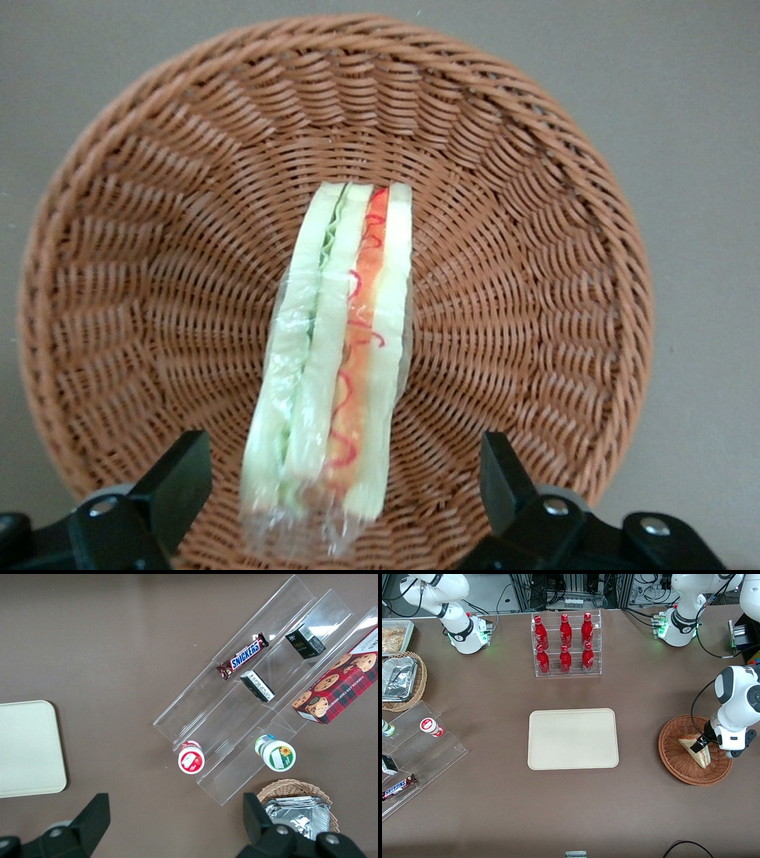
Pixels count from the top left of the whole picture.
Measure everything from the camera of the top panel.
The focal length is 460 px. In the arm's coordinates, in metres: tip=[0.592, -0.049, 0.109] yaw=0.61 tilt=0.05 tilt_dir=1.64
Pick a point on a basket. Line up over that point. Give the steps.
Basket: pixel (534, 238)
Going straight down, the gripper lands at: (348, 438)
Gap right in the picture ≈ 0.098 m
Gap up in the picture ≈ 0.070 m
Picture right, in the arm's axes = (cos(yaw), sin(yaw)) = (cos(0.61), sin(0.61)) = (0.820, 0.573)
Picture up, in the arm's axes = (-sin(yaw), cos(yaw)) = (-0.573, 0.820)
Move = gap right × picture right + gap up × picture up = 0.098 × (0.820, 0.573) + 0.070 × (-0.573, 0.820) = (0.040, 0.114) m
Target = tip + move = (0.592, -0.049) + (0.040, 0.114) = (0.632, 0.065) m
Length of the move = √(0.040² + 0.114²) = 0.121 m
Lined up before moving (within 0.02 m)? 0.121 ≥ 0.02, so no
